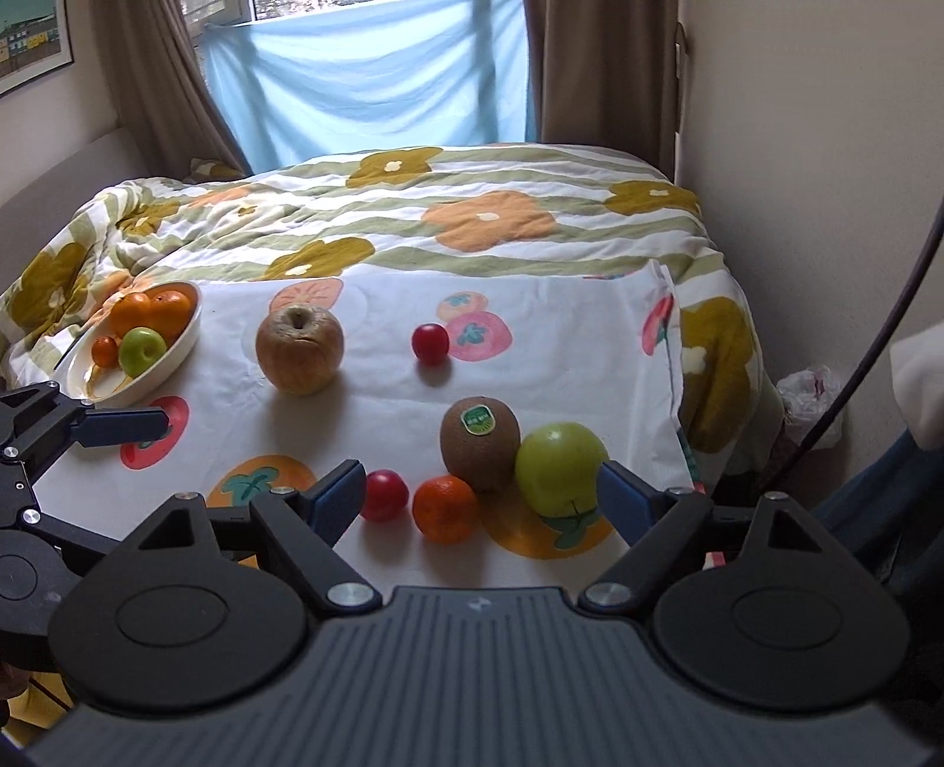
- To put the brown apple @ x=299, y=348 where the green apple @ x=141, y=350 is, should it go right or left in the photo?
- left
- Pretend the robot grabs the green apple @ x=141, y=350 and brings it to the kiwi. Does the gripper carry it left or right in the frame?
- right
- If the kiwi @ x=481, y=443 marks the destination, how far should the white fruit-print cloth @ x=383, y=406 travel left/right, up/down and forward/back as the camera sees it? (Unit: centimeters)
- right 7.2 cm / down 1.4 cm / back 7.0 cm
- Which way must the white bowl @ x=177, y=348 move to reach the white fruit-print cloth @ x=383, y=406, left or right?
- right
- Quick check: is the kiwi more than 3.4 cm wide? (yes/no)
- yes
